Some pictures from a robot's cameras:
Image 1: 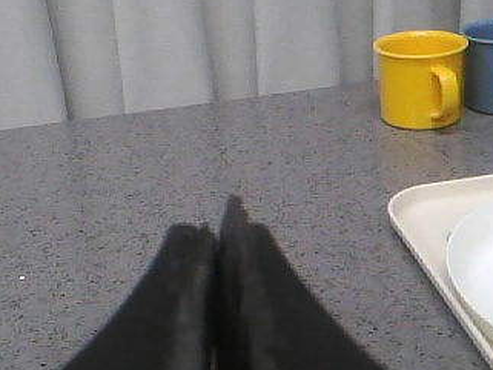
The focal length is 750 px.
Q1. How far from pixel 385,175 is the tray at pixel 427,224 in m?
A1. About 0.083 metres, straight-line.

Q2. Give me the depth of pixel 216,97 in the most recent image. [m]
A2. Somewhere near 0.777 metres.

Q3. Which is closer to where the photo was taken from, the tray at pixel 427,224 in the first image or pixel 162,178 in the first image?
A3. That would be the tray at pixel 427,224 in the first image.

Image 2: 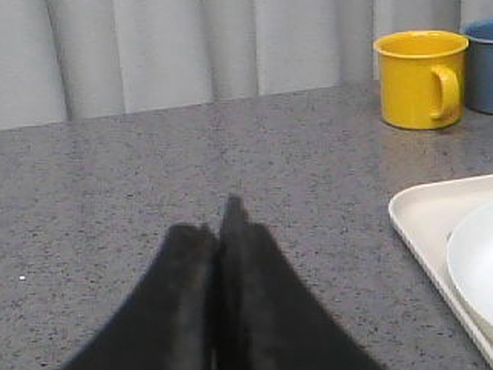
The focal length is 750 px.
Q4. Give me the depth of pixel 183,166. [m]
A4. Close to 0.625 metres.

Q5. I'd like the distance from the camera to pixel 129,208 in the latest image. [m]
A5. I'd estimate 0.566 metres.

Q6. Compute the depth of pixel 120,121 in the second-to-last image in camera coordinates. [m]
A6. Around 0.736 metres.

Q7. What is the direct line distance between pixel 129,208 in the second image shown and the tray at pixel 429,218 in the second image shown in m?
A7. Best guess: 0.216 metres.

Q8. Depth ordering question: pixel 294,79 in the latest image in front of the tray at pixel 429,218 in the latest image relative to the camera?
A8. no

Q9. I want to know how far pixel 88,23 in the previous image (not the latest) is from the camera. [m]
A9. I'd estimate 0.722 metres.

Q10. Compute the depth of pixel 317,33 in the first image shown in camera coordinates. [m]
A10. The camera is 0.755 metres from pixel 317,33 in the first image shown.

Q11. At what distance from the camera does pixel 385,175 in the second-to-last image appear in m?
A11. Close to 0.579 metres.

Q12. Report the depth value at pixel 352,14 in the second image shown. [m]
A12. Somewhere near 0.765 metres.

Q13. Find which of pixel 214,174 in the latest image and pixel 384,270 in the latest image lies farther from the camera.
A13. The farther one is pixel 214,174 in the latest image.

